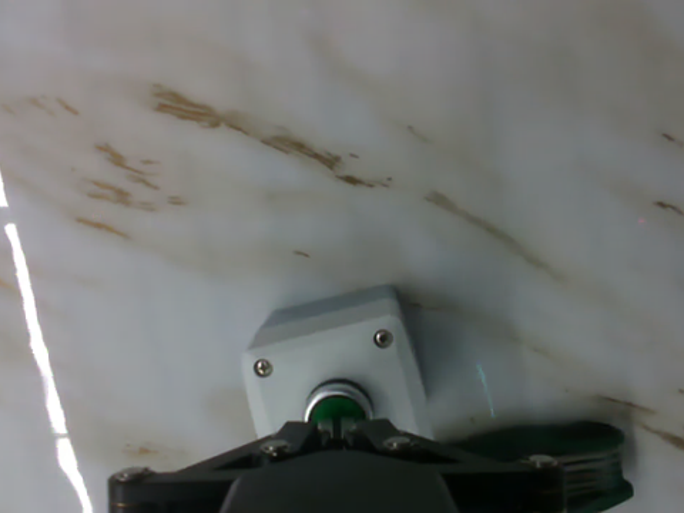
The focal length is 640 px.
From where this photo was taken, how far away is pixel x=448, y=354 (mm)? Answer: 327
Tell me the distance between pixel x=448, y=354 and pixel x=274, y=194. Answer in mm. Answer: 119
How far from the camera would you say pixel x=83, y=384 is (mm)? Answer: 338
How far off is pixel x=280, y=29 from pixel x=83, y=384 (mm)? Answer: 206
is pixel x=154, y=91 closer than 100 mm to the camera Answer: no
